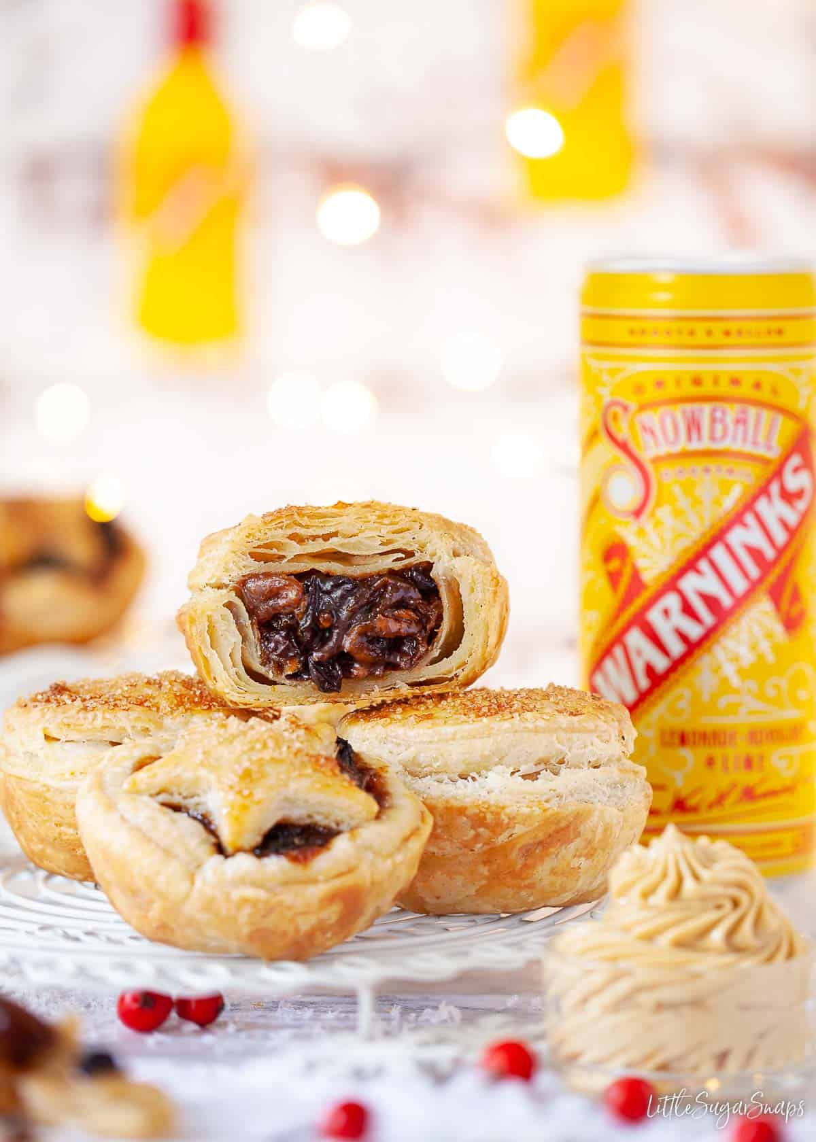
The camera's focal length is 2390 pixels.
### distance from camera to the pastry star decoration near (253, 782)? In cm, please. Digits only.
45.4

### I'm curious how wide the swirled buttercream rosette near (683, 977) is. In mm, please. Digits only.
47

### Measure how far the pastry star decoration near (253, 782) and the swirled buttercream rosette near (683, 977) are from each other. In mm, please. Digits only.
91

